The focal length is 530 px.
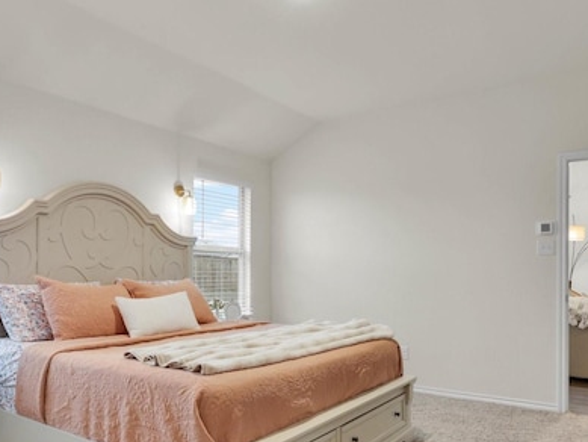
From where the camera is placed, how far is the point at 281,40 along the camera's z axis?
360 centimetres

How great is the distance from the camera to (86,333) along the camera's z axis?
3.05m

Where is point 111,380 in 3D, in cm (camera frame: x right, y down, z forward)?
(-77, 67, 213)

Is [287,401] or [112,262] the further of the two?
[112,262]

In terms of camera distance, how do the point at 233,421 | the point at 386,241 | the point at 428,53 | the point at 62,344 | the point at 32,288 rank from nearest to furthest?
the point at 233,421
the point at 62,344
the point at 32,288
the point at 428,53
the point at 386,241

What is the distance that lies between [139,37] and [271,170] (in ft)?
7.94

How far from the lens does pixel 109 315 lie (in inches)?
127

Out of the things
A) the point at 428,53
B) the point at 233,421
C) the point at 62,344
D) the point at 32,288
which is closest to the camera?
the point at 233,421

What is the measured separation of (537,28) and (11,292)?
3.58 m

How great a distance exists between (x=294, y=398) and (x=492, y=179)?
295cm

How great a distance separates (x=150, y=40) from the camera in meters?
3.54

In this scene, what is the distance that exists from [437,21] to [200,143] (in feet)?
7.77

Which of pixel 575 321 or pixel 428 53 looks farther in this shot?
pixel 575 321

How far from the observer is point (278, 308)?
5.52 m

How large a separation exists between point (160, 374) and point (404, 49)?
2.78 metres

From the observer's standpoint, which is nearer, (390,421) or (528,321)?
(390,421)

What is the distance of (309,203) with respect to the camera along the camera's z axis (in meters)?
5.42

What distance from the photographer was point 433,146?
4.73m

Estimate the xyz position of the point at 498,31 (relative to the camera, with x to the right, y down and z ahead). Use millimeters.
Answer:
(1257, -1158, 3483)

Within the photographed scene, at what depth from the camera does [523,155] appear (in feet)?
14.2

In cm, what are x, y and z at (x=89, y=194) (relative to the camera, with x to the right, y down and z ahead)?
(-148, -19, 379)

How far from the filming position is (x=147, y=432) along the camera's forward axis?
6.41ft

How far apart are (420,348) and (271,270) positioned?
180 centimetres
